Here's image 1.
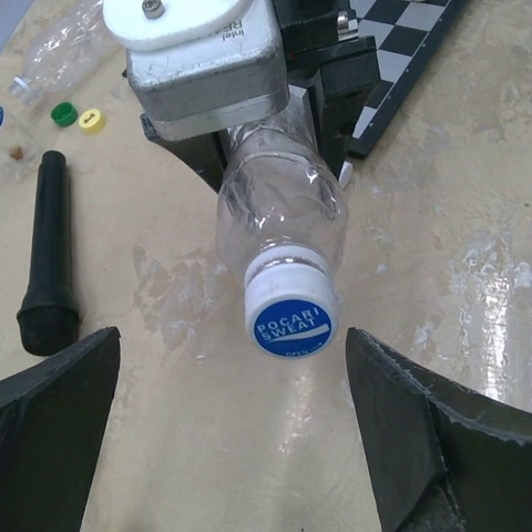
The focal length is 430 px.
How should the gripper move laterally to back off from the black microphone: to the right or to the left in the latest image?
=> Right.
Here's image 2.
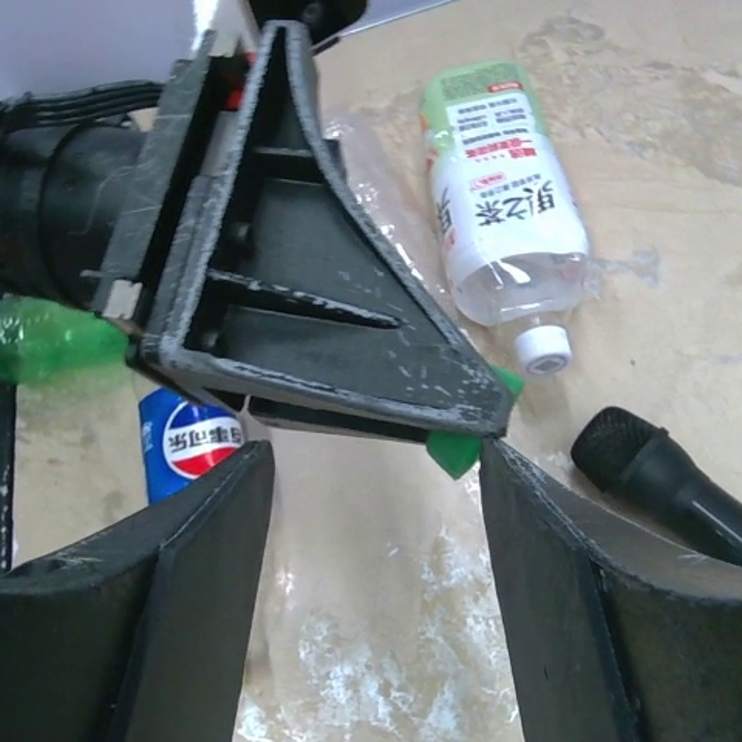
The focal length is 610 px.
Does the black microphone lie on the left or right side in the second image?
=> Right.
